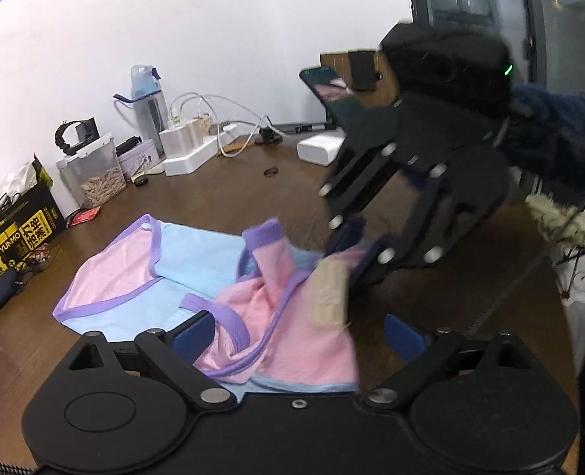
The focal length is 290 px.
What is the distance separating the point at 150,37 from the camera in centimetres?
53.5

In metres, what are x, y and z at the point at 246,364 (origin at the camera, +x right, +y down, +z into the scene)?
(-0.028, 0.076, 0.156)

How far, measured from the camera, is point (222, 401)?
55mm

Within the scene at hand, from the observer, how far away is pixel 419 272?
20.1 cm

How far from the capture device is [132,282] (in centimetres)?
25.0

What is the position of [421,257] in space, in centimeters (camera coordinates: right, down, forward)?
(6.5, 1.0, 13.3)

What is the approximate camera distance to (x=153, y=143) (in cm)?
51.7

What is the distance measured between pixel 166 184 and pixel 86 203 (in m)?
0.18

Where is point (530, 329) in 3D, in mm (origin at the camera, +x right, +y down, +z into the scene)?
(162, 62, 133)

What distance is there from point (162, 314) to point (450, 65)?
260 mm

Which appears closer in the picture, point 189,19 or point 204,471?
point 204,471

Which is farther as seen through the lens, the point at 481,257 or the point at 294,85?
the point at 294,85

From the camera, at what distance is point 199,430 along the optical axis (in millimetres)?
45

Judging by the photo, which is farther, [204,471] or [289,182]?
[289,182]

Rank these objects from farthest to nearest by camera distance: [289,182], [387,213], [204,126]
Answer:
[204,126]
[289,182]
[387,213]

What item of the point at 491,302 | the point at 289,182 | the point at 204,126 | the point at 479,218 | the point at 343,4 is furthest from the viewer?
the point at 343,4

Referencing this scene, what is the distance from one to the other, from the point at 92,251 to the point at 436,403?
418 millimetres

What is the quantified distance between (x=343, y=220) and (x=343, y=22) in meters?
1.02

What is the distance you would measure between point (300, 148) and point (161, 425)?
0.39 meters

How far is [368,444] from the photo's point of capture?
0.04 metres

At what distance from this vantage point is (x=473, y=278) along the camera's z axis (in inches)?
7.19

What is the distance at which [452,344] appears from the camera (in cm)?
7.7

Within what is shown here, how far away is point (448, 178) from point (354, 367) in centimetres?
11.9
